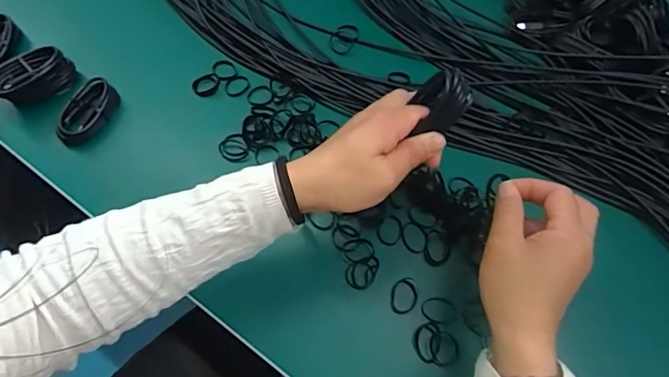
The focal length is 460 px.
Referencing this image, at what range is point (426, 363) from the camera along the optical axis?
1.241 ft

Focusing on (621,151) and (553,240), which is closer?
(553,240)

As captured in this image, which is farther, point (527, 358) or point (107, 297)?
point (107, 297)

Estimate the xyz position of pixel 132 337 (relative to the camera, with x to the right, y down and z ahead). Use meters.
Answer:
(-0.244, 0.179, 0.561)

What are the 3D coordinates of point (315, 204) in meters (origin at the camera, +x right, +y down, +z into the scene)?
(-0.013, 0.011, 0.319)

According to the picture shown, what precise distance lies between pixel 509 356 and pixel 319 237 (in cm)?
19.6

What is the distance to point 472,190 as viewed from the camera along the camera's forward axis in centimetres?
43.6

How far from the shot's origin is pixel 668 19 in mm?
490

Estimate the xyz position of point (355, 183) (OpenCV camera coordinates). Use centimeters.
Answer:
(1.4, -0.3, 30.9)

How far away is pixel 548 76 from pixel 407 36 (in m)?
0.153

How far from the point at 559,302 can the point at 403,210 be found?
16.9 centimetres

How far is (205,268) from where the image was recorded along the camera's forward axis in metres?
0.329

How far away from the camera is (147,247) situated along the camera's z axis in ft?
1.016

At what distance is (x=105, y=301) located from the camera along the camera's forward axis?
0.311 meters

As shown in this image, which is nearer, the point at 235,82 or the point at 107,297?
the point at 107,297

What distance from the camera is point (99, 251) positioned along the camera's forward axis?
1.008 ft

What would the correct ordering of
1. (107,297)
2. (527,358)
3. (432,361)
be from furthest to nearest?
(432,361)
(107,297)
(527,358)

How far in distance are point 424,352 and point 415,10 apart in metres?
0.351

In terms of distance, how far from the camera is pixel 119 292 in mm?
314

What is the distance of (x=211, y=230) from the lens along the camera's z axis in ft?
1.021

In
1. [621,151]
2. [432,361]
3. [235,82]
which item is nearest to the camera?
[432,361]

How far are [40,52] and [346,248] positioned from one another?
38.5cm

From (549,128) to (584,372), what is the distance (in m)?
0.230
